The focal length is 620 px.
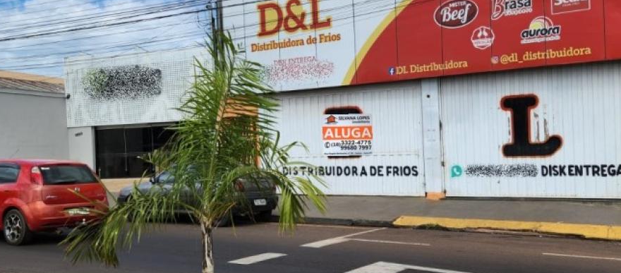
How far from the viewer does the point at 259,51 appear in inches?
724

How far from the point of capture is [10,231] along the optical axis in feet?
37.1

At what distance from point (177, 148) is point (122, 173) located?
22.1 metres

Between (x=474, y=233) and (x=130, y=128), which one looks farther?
(x=130, y=128)

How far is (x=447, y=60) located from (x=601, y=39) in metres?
3.59

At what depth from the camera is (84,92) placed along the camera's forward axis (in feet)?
83.1

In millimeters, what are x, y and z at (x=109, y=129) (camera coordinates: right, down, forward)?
(-8000, -288, 25230)

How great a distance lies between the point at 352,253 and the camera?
374 inches

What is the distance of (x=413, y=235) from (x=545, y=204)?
4080 mm

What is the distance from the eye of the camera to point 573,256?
8.87m

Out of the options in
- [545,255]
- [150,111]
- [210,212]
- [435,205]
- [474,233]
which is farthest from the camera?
[150,111]

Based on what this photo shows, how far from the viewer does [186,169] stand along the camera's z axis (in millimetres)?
4232

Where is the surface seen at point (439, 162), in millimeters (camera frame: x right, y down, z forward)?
(3291, 662, 15505)

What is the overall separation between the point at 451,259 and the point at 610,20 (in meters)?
7.43

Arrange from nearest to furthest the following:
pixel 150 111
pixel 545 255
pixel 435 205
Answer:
1. pixel 545 255
2. pixel 435 205
3. pixel 150 111

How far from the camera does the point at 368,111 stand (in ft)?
54.8

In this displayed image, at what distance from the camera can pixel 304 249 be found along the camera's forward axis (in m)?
9.96

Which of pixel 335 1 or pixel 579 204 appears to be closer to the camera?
pixel 579 204

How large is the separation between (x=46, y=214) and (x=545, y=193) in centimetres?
1051

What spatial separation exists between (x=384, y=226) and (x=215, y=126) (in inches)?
364

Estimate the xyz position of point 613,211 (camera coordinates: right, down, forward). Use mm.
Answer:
(6255, 1560, 12389)

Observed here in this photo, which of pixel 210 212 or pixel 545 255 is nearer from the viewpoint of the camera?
pixel 210 212

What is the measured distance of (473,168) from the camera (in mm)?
15104
